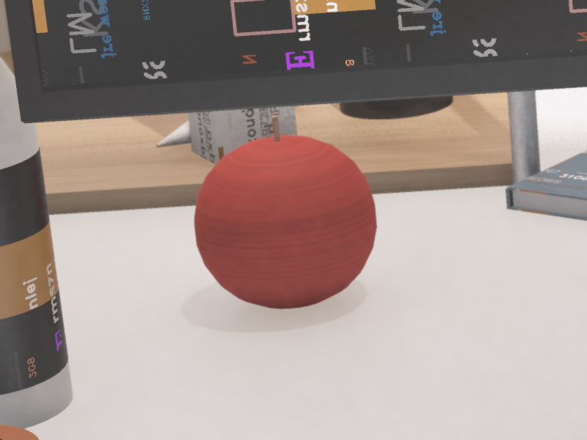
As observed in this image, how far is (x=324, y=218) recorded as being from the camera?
83.7 cm

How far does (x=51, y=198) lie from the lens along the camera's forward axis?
1.035 metres

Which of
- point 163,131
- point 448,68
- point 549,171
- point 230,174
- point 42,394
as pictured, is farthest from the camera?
point 163,131

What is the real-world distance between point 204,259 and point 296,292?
0.043 meters

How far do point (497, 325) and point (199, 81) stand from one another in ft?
0.722

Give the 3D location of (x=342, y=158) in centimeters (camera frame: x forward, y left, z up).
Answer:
(85.9, -2.0, 2.5)

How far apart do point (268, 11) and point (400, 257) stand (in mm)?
291

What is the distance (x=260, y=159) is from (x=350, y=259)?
54mm

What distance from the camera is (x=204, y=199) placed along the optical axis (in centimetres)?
85.5

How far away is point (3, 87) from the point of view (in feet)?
2.469

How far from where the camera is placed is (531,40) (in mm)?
641

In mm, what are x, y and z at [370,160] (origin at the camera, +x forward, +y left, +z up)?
(1034, -37, 29)

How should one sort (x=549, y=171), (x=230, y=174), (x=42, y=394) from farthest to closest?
(x=549, y=171) → (x=230, y=174) → (x=42, y=394)

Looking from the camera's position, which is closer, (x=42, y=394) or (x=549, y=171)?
(x=42, y=394)

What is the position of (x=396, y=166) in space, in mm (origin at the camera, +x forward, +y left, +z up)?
(1021, -50, 26)

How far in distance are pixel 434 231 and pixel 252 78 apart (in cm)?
31.1

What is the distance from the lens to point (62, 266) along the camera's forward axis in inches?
37.65

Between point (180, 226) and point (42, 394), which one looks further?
point (180, 226)

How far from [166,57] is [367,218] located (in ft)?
0.705

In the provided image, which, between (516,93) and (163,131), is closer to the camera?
(516,93)

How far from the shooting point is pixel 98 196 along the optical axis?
103.2 cm

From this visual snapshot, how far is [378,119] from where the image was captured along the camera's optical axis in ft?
3.636

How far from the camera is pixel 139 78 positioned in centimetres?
66.0
